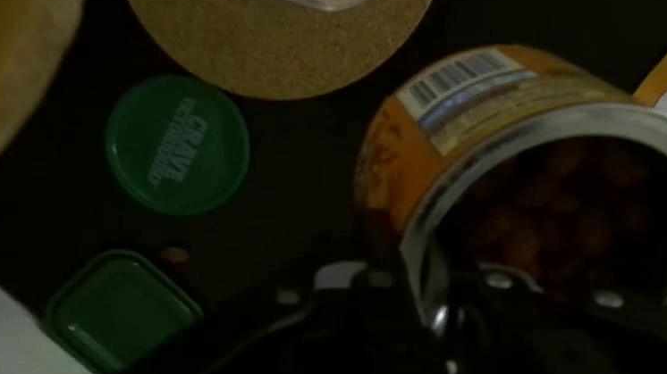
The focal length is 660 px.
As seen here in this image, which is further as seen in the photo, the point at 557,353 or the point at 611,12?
the point at 611,12

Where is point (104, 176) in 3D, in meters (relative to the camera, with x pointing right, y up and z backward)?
(-0.143, 0.007, -0.398)

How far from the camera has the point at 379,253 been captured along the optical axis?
0.471 ft

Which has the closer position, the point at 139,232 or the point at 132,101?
the point at 132,101

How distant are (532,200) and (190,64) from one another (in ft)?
0.806

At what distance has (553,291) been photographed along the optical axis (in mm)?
180

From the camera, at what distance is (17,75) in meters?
0.223

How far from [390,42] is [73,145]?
0.654ft

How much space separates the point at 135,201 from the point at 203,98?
3.23 inches

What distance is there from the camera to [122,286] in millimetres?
422

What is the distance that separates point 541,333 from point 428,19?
292 millimetres

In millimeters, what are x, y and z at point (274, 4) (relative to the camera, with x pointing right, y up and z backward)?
(-33, 100, -356)

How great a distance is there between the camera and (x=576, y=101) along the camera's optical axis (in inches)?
5.99

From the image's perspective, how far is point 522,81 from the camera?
0.164m

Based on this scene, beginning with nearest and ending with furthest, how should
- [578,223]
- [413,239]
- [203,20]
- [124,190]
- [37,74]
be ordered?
[413,239], [578,223], [37,74], [203,20], [124,190]

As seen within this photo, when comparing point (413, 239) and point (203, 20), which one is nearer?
point (413, 239)

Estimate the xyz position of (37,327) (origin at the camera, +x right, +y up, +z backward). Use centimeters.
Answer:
(-20.0, -9.5, -43.1)

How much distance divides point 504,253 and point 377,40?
21.8 cm

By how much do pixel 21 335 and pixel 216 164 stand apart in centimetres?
17.9

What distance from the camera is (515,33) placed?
0.378 meters

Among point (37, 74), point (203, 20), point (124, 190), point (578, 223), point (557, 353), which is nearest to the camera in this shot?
point (557, 353)

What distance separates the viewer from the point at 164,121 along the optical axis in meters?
0.384

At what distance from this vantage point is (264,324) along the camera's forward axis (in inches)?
4.35
